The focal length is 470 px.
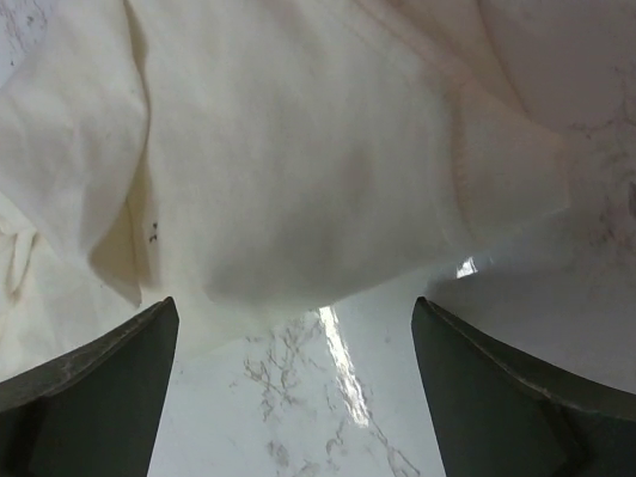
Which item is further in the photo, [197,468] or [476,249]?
[197,468]

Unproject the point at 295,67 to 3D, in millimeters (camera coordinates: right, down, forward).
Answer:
(-6, -49, 134)

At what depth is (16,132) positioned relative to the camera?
0.610 ft

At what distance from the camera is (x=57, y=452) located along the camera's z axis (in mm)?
73

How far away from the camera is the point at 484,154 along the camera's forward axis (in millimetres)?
113

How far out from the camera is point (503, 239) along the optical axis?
133 mm

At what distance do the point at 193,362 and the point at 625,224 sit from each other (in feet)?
0.64

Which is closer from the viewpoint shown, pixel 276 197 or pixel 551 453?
pixel 551 453

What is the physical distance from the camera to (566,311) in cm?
12.8

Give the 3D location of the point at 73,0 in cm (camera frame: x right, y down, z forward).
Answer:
(-9.3, -9.1, 17.4)

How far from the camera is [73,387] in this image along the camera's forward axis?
0.08 metres

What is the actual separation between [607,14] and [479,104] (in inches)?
1.32

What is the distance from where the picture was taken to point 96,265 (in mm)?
169

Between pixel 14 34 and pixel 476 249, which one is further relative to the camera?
pixel 14 34

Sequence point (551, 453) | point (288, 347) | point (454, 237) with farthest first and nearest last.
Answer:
point (288, 347)
point (454, 237)
point (551, 453)

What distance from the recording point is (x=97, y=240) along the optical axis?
0.558 feet

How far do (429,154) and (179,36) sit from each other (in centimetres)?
9.4

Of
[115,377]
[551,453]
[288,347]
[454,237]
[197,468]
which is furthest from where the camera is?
[197,468]

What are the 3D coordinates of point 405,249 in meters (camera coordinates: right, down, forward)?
(0.025, 0.003, 0.132)

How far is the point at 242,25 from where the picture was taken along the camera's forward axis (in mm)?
139

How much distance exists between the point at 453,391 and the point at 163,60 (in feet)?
0.46

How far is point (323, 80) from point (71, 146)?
111 mm

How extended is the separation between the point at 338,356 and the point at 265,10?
4.78 inches
